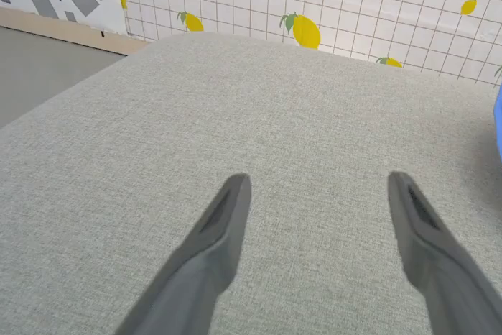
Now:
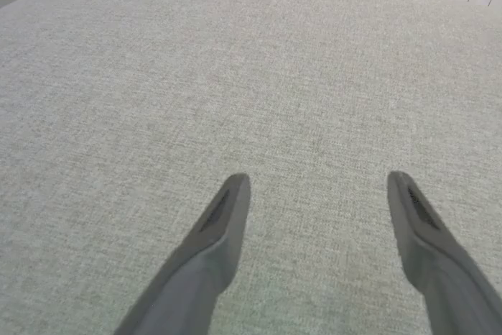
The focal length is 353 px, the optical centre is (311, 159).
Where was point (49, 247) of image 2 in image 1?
[159, 250]
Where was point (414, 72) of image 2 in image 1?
[403, 139]
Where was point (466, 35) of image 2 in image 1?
[445, 110]
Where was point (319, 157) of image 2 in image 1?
[334, 198]
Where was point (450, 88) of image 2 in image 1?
[429, 151]
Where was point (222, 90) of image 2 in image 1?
[266, 149]
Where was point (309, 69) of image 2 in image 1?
[326, 135]
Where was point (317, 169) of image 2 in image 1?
[333, 206]
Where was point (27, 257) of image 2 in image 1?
[145, 256]
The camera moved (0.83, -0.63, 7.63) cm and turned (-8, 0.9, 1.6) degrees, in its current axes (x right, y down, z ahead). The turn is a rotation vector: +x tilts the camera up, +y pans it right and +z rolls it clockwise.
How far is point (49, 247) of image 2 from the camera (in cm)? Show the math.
Match in image 1: (159, 250)
Lens distortion: too large to triangulate
Depth ≈ 12.8 cm
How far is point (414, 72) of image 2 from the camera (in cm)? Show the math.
Match in image 1: (403, 139)
Lens distortion: small
With the camera's turn undone = (403, 139) rotated by (8, -0.9, -1.6) degrees = (397, 86)
Disparity in x = 397 - 414 = -17 px
Pixels from centre = 397 - 311 = 86 px
Depth = (focal length · move right - pixels from centre · move ahead) / disparity = (353 · 0.83 - 86 · 7.63) / (-17) = (292.99 - 656.18) / (-17) = -363.19 / (-17) = 21.4 cm
